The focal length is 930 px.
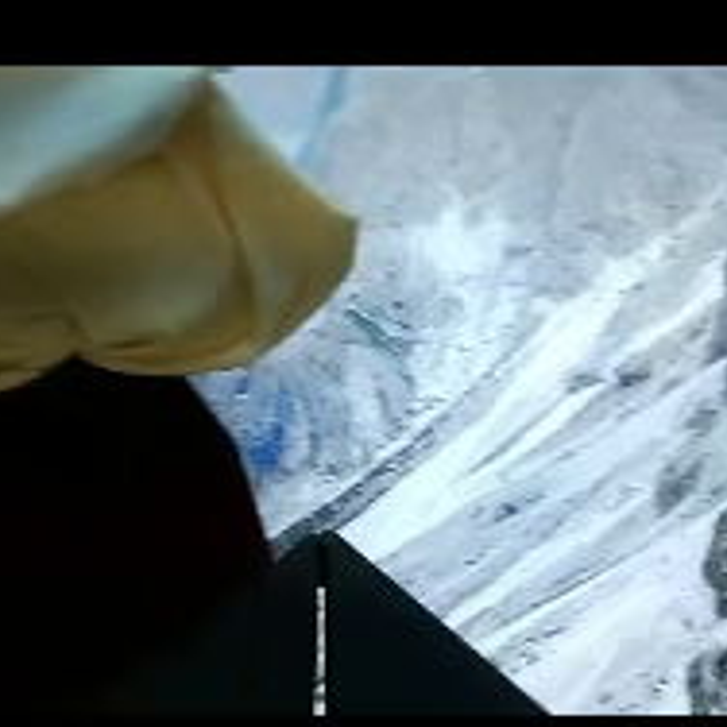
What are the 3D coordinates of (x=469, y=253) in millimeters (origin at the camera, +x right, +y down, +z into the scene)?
(54, -56, 477)

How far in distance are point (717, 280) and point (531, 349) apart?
3.51 inches

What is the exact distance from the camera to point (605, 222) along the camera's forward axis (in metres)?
0.46

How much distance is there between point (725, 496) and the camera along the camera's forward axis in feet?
1.40

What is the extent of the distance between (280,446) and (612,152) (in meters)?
0.22

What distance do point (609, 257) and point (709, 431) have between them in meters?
0.10

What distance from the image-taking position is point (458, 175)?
48.3cm

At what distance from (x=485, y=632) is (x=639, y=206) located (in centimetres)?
21.7

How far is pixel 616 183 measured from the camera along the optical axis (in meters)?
0.46

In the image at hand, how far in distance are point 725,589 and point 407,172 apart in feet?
0.83

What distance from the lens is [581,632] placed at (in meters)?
0.44

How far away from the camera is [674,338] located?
1.449ft

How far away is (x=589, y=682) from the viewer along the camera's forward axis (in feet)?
1.42

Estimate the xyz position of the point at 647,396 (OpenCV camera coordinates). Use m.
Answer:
(0.132, 0.016, 0.441)

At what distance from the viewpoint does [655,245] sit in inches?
17.73

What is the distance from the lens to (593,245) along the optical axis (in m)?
0.46

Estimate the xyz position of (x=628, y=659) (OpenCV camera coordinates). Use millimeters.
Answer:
(122, 136, 429)

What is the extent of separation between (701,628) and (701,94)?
0.25m
